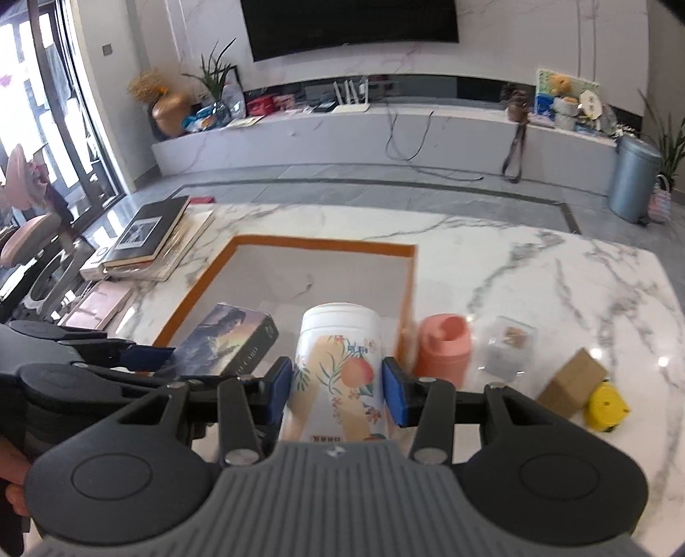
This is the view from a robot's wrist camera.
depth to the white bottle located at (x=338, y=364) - 13.2 centimeters.
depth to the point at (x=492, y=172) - 147.2 centimeters.
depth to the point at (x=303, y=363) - 13.7 centimeters.
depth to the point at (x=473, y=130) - 136.3 centimeters.
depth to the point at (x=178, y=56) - 166.1 centimeters.
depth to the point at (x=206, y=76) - 166.2 centimeters.
